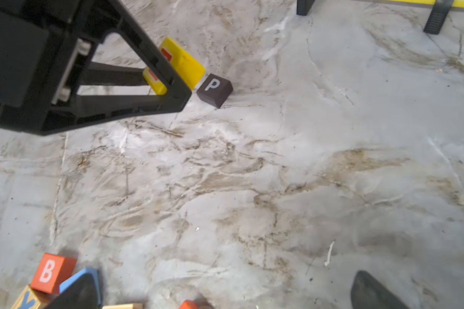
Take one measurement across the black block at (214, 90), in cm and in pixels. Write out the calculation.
Actual size: about 3.3 cm
Edges: (206, 102), (224, 78)
Size in pixels = sqrt((224 - 206)^2 + (102 - 78)^2) = 30 px
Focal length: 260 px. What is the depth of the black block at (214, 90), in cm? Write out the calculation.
Distance from the camera = focal length * actual size / size in pixels = 260 * 3.3 / 30 = 28.6 cm
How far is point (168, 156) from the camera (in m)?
0.29
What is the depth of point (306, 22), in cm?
31.6
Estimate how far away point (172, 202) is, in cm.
25.6
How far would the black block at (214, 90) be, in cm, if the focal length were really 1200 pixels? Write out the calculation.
Distance from the camera = focal length * actual size / size in pixels = 1200 * 3.3 / 30 = 132.0 cm
